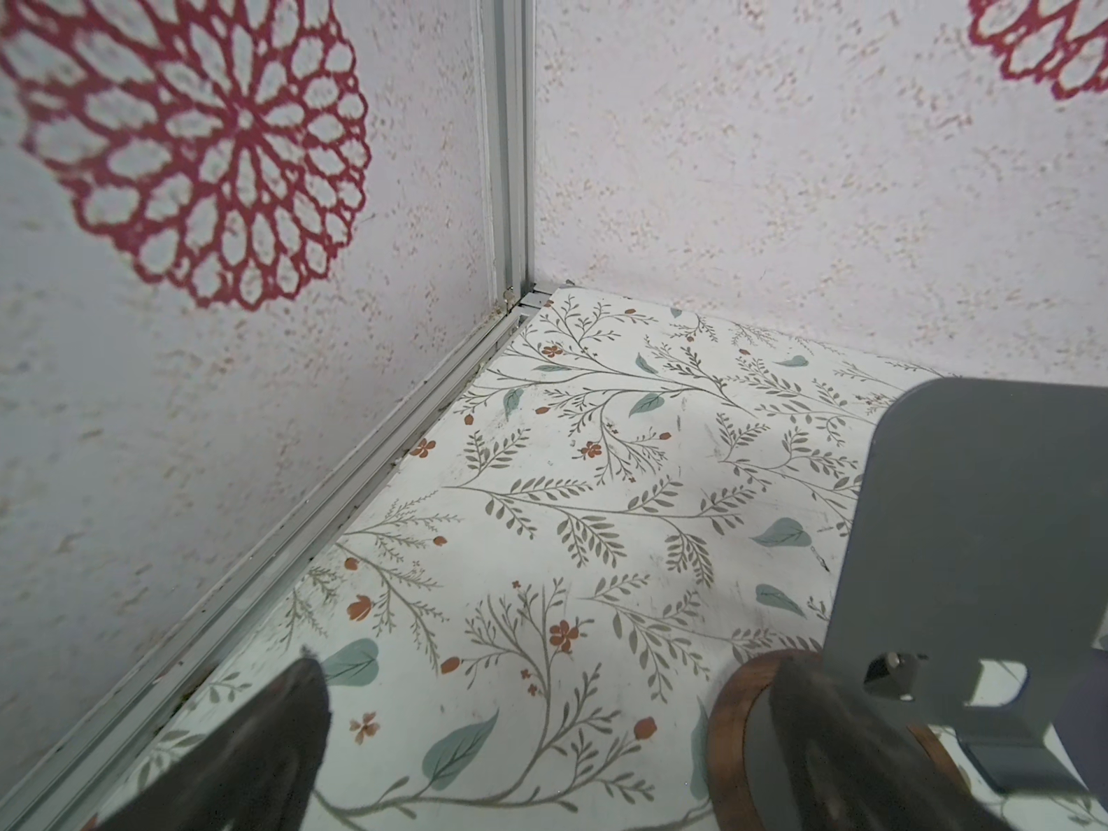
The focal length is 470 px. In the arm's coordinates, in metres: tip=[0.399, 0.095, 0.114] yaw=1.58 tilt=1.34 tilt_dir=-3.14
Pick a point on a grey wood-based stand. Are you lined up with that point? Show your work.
Grey wood-based stand: pixel (995, 537)
Going straight down, the gripper lands at: (553, 827)
Error right in the image ≈ 0.103 m
Error up in the image ≈ 0.026 m
Image right, in the arm's axes = (cos(yaw), sin(yaw)) = (cos(1.58), sin(1.58)) = (-0.009, 1.000)
Image up, in the arm's axes = (-sin(yaw), cos(yaw)) = (-1.000, -0.009)
Move = error right × image right + error up × image up = 0.103 × (-0.009, 1.000) + 0.026 × (-1.000, -0.009) = (-0.027, 0.103) m
Goal = tip + move = (0.399, 0.095) + (-0.027, 0.103) = (0.372, 0.198) m
Distance to move = √((-0.027)² + 0.103²) = 0.106 m
Lined up (within 0.02 m)? 0.106 ≥ 0.02, so no
